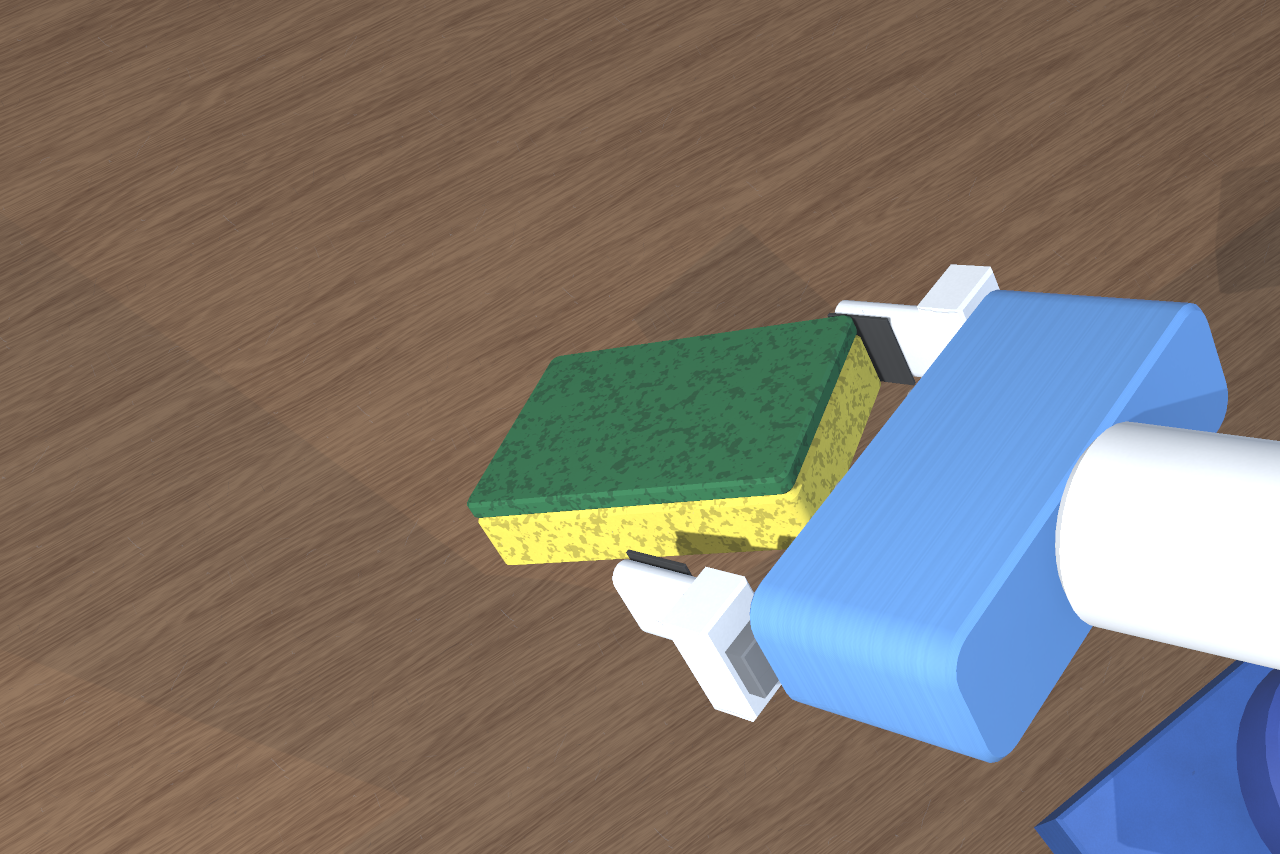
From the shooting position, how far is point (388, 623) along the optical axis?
4.950 ft

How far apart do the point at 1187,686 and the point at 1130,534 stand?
1387mm

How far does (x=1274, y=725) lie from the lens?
0.755 m

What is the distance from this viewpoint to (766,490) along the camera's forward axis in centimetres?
40.9

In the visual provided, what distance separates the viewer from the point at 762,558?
159.7cm

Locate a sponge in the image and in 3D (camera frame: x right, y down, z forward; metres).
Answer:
(680, 445), at (0.011, 0.005, 0.436)

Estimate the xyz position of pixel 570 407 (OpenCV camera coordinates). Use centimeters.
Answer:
(-2.1, -0.6, 47.6)

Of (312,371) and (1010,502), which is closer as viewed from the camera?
(1010,502)

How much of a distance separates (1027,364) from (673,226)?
1355 millimetres

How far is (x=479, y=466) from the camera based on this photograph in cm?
158.4

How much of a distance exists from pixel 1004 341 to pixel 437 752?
1.153 m

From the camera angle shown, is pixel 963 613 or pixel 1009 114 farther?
pixel 1009 114

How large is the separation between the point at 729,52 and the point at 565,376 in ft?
4.602

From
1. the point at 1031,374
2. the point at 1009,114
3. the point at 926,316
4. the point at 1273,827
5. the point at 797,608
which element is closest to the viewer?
the point at 797,608

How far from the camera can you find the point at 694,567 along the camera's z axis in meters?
1.582

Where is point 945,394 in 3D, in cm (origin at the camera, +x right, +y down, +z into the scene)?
(7.5, -0.8, 39.2)

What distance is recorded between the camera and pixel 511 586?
5.061 feet

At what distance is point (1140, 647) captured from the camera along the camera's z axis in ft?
5.346
